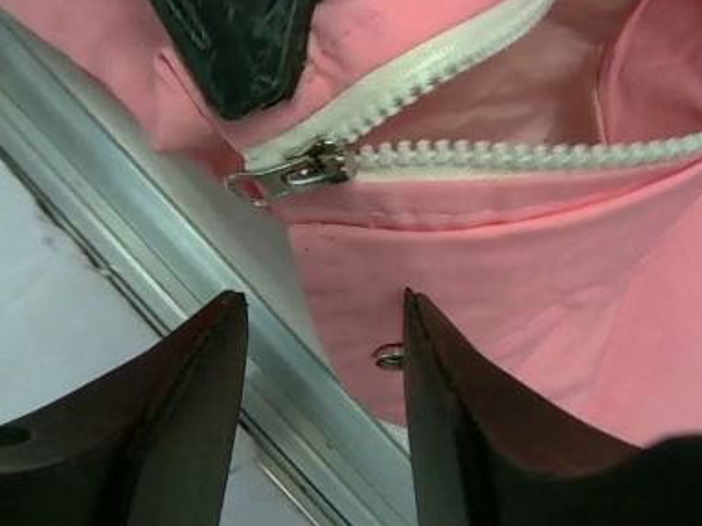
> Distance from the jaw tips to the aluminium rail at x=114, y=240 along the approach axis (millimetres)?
103 millimetres
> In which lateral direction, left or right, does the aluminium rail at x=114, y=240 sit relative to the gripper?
left
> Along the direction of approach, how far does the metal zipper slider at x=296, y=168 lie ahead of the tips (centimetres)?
0.6 centimetres
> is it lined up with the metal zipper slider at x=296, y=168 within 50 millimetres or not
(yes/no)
yes
